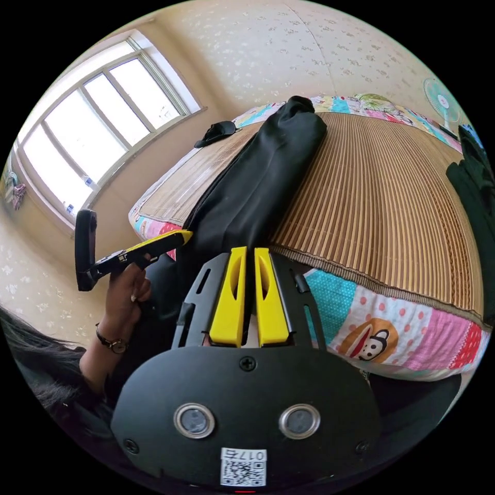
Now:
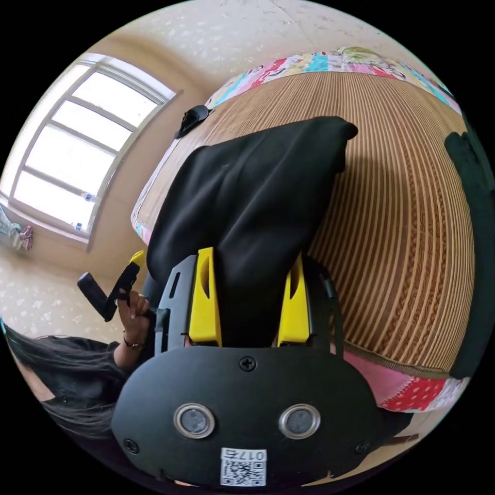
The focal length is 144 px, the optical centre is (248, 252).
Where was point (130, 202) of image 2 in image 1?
[129, 201]
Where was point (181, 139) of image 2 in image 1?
[202, 149]
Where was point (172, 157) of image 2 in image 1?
[193, 160]
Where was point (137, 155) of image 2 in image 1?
[149, 156]
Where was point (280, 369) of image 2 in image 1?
on the gripper
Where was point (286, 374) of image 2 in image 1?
on the gripper
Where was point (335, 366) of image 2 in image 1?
on the gripper
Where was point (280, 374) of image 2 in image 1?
on the gripper
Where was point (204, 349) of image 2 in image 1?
on the gripper
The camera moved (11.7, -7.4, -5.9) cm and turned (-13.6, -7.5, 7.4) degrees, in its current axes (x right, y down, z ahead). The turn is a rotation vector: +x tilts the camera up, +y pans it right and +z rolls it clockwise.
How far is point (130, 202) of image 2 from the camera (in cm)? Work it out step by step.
Same point in image 1: (129, 201)
Lens distortion: too large to triangulate
Estimated depth ~ 96.4 cm
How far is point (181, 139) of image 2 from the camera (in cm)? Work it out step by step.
Same point in image 1: (202, 149)
Lens distortion: too large to triangulate
Estimated depth ~ 64.1 cm
